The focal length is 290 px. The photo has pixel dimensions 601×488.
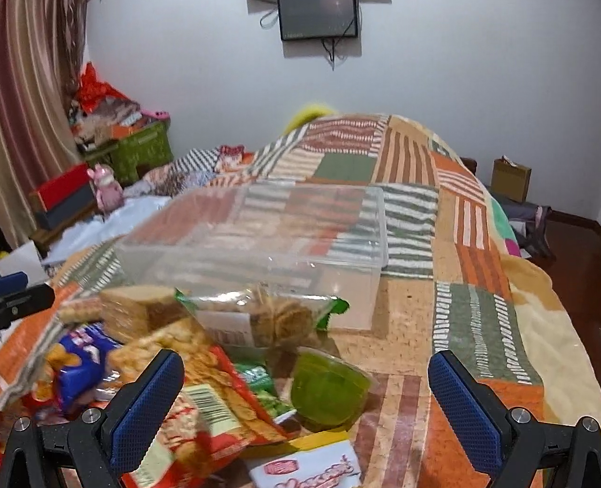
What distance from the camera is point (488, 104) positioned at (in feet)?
4.045

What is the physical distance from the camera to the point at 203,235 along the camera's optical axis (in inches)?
16.39

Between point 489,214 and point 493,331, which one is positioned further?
point 489,214

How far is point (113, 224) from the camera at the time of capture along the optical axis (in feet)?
2.601

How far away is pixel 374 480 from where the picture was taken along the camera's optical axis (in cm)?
12.5

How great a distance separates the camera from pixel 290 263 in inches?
8.60

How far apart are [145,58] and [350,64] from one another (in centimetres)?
132.7

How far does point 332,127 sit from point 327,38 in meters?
0.972

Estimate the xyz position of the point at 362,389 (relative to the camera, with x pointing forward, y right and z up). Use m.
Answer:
(0.161, 0.039, -0.089)

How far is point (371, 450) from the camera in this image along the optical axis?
14.2 cm

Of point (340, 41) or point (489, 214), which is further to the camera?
point (340, 41)

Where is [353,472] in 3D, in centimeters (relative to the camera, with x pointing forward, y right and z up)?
(12.5, 3.0, -12.9)

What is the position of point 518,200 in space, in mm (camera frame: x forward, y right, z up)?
(1162, 1098, 255)

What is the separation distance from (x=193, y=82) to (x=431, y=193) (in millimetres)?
1685

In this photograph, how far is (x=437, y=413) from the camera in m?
0.155

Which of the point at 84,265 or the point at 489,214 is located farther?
the point at 489,214

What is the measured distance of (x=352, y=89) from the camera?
4.619 feet

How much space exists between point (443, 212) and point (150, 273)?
1.421ft

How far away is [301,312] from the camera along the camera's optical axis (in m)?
0.189

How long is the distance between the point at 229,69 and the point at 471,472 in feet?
6.116

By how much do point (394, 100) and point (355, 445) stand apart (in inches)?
63.54

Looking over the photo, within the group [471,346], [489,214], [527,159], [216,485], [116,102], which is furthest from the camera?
[116,102]

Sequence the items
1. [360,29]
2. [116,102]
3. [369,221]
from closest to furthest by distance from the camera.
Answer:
[369,221] < [360,29] < [116,102]
